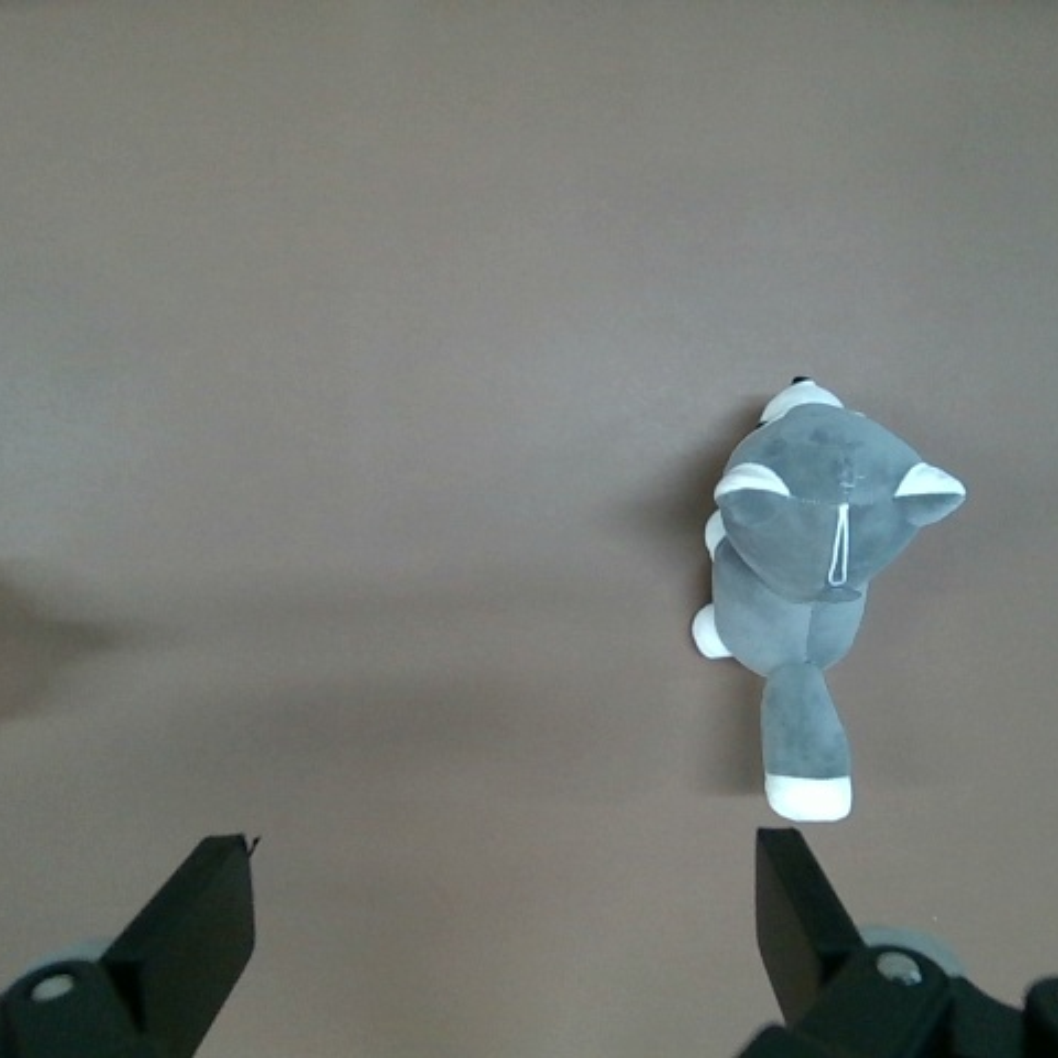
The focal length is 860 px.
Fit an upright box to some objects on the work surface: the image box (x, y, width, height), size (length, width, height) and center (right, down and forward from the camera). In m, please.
1. gray plush toy: [692, 379, 273, 443]; [0.258, 0.125, 0.152]; [0.159, 0.040, 0.542] m

